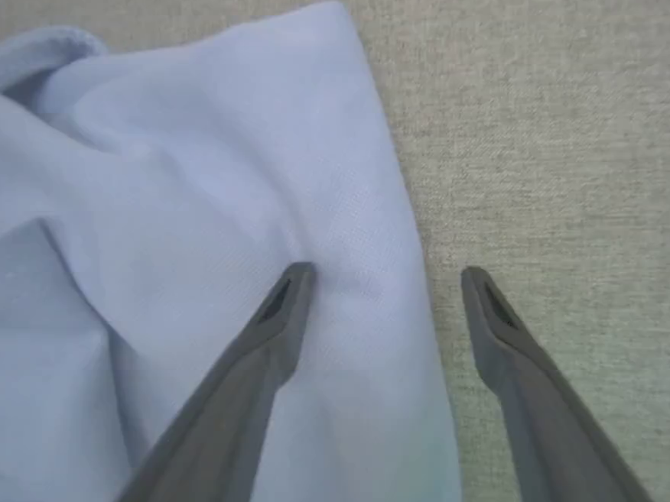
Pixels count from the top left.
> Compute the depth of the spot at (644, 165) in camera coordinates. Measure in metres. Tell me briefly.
Seen from the camera, the spot at (644, 165) lies at a depth of 0.093 metres.
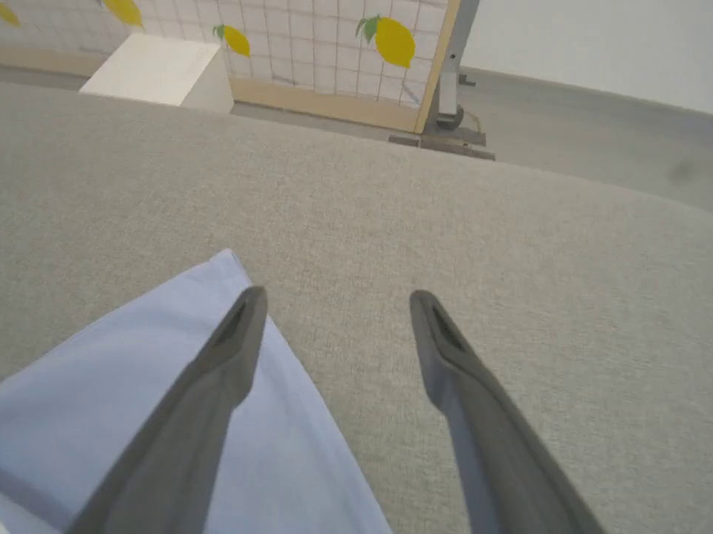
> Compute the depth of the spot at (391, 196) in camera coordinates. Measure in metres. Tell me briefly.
Seen from the camera, the spot at (391, 196) lies at a depth of 0.312 metres.
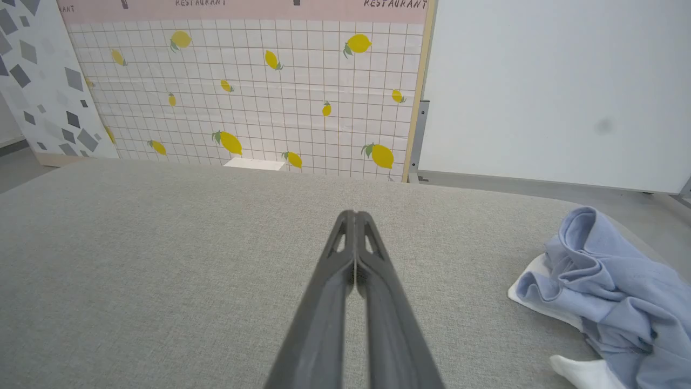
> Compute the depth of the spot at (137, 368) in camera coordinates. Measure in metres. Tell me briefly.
Seen from the camera, the spot at (137, 368) lies at a depth of 0.200 metres.
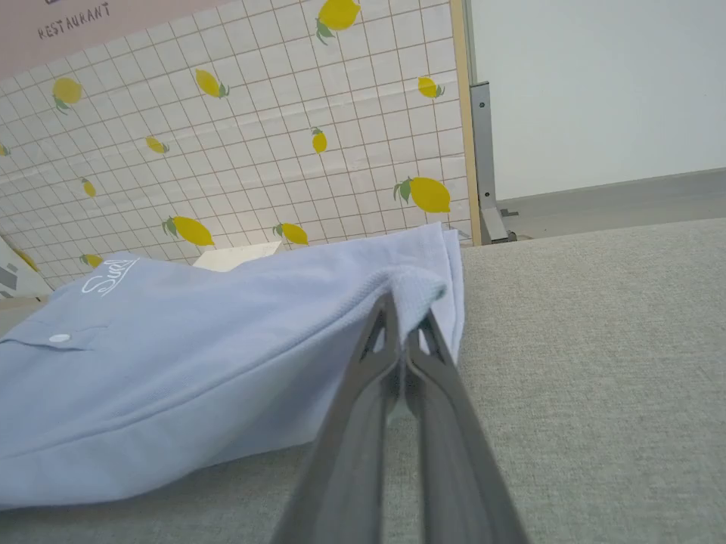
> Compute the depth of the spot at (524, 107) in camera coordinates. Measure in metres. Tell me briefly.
Seen from the camera, the spot at (524, 107) lies at a depth of 0.759 metres.
